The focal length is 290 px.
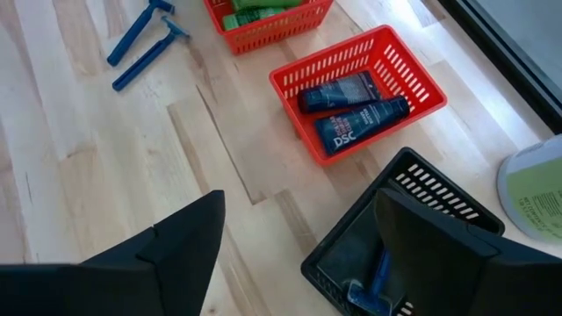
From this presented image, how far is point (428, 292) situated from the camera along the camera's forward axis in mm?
76

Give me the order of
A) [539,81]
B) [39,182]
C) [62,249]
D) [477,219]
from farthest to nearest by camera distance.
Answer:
[539,81]
[39,182]
[62,249]
[477,219]

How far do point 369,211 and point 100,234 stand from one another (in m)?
0.281

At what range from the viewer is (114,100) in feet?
1.129

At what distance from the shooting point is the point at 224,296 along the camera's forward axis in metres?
0.277

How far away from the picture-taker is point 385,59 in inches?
13.27

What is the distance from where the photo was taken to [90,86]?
0.350m

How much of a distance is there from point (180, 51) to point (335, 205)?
0.899ft

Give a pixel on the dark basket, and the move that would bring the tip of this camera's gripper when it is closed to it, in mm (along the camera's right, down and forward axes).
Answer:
(348, 254), offset (59, 81, 179)

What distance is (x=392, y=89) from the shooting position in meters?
0.346

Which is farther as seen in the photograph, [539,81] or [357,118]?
[539,81]

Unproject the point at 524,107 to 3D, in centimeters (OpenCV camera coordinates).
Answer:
(30.5, -6.1, 35.2)

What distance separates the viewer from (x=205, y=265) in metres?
0.086

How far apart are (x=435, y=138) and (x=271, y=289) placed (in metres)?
0.252

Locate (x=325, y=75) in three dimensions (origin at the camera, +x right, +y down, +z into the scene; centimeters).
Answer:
(5.4, -9.5, 33.7)

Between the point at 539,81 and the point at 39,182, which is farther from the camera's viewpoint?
the point at 539,81

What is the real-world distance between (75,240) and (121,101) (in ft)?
0.534

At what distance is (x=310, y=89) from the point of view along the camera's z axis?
12.62 inches
